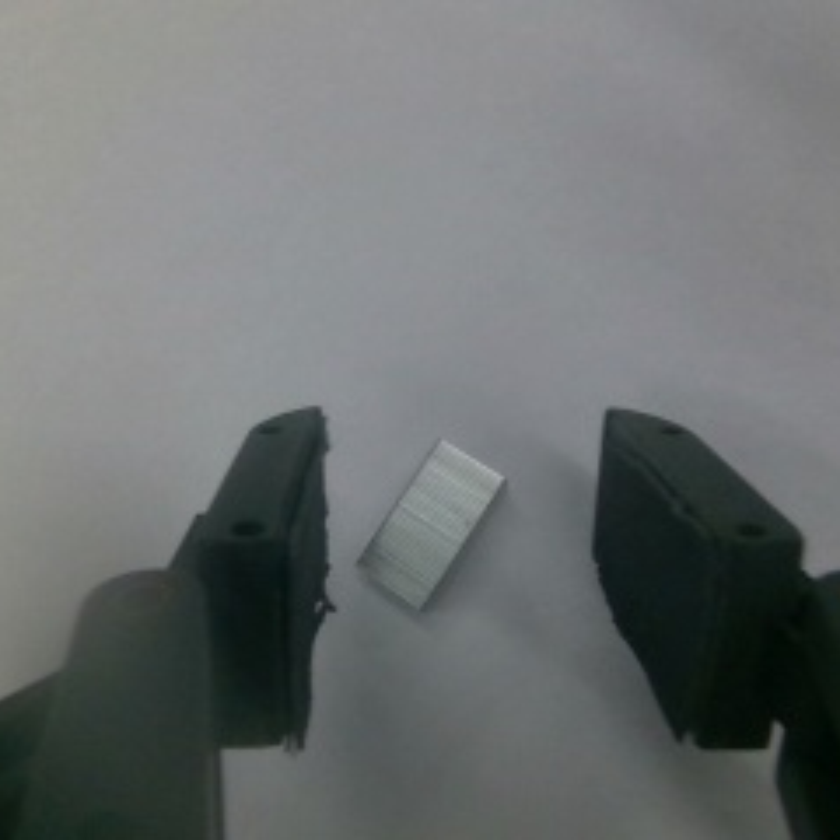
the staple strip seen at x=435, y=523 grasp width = 13 millimetres
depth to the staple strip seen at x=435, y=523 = 123 millimetres
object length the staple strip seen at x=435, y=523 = 26 millimetres
